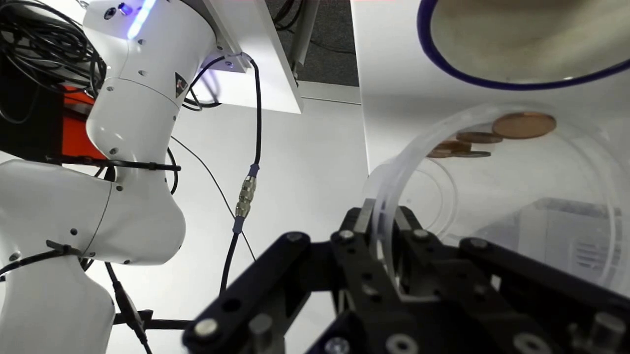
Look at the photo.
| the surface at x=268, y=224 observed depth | 194.8 cm |
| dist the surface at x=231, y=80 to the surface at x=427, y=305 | 72.3 cm |
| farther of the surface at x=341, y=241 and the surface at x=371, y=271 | the surface at x=341, y=241 |
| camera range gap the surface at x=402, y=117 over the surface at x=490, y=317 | 32.6 cm |
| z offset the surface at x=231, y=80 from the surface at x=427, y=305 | 64.8 cm |
